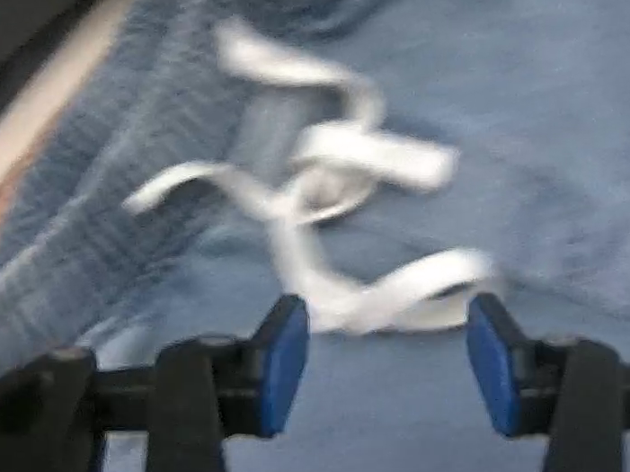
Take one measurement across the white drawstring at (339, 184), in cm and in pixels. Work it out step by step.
Actual size ≈ 6.5 cm
Edge pixels: (279, 278), (384, 117)
Size in pixels = √((384 − 279)² + (278 − 117)²) = 192 px
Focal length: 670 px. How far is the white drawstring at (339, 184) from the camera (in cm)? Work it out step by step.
Distance from the camera = focal length × actual size / size in pixels = 670 × 6.5 / 192 = 22.7 cm
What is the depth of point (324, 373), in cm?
20.6
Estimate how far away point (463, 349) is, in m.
0.21
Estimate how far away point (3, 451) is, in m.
0.06
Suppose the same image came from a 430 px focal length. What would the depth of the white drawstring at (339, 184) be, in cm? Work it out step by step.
Distance from the camera = focal length × actual size / size in pixels = 430 × 6.5 / 192 = 14.6 cm
